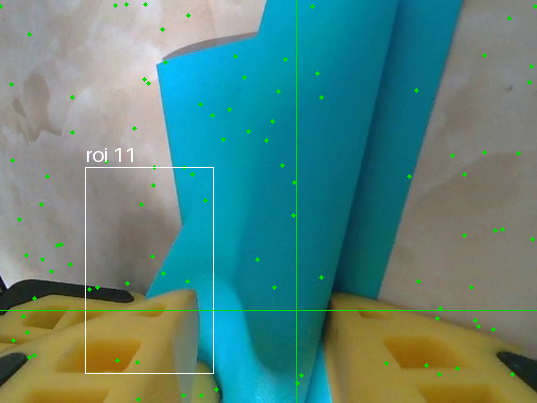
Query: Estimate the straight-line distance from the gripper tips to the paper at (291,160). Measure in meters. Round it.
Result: about 0.04 meters
